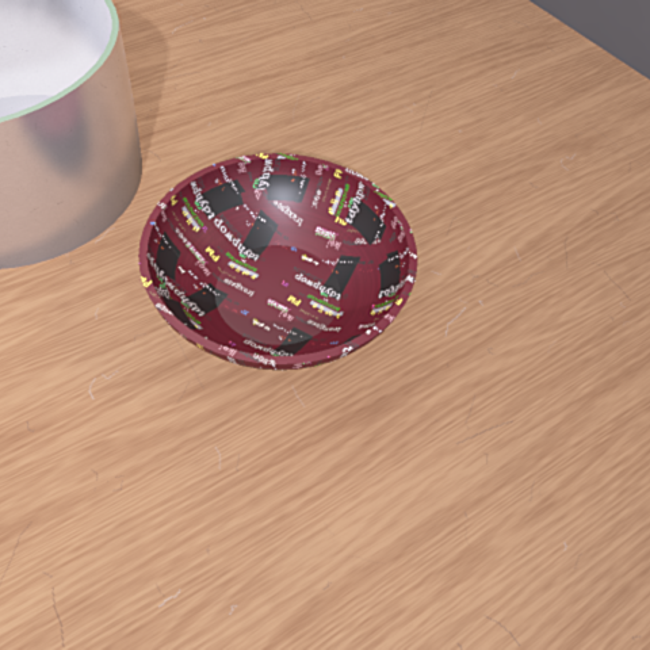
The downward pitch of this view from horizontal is 55°.
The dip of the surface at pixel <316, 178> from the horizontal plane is 66°.
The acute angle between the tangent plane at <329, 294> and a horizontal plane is 0°.
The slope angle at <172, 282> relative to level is 50°.
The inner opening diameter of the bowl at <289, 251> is 13.8 cm.
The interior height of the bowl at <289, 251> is 4.0 cm.
